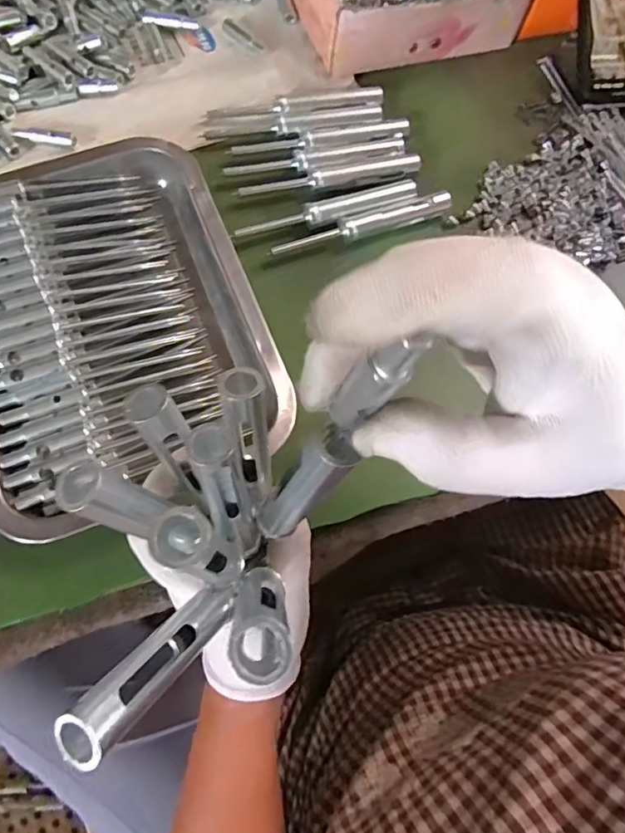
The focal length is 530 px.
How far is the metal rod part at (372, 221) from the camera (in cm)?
39.6
